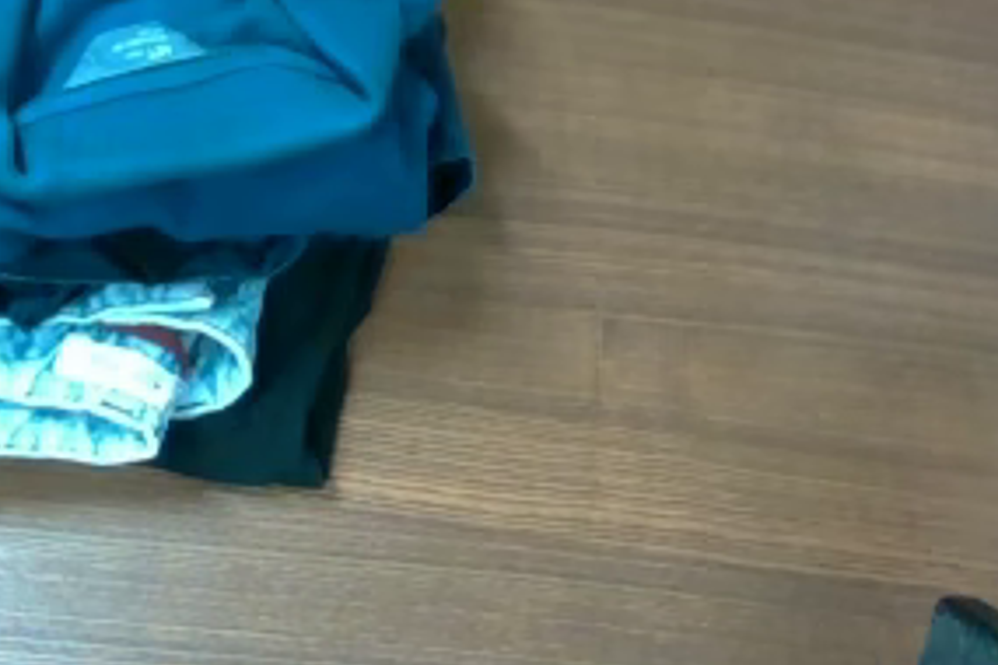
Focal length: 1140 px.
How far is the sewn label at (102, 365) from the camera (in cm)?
41.3
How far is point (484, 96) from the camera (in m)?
0.560
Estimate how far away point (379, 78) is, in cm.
38.5
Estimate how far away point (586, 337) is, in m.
0.497
